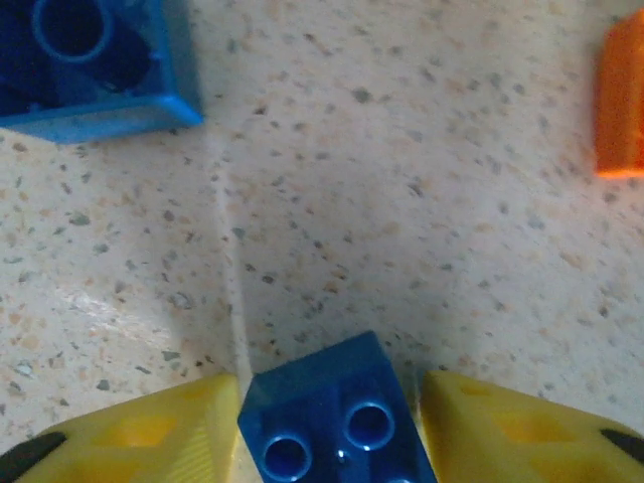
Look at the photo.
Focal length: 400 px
blue brick position in the image = (x=337, y=428)
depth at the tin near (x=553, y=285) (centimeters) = can't see any tin
depth at the spot at pixel (x=615, y=273) (centimeters) = 9.3
